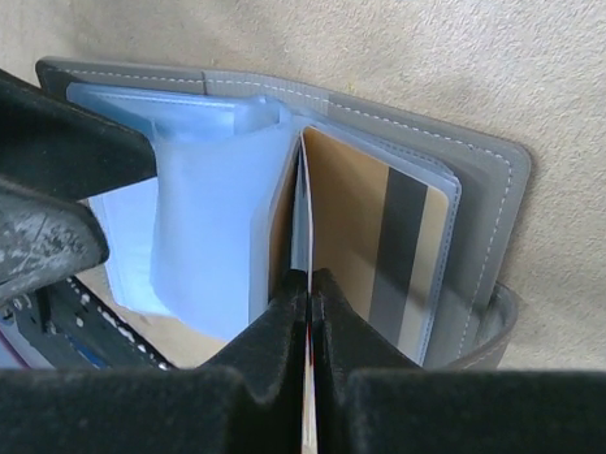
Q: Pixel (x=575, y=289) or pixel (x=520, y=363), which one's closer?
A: Pixel (x=575, y=289).
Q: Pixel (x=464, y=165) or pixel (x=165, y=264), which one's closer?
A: Pixel (x=464, y=165).
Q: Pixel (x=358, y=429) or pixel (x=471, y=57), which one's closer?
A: Pixel (x=358, y=429).
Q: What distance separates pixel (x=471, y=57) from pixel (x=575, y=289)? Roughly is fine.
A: 6 cm.
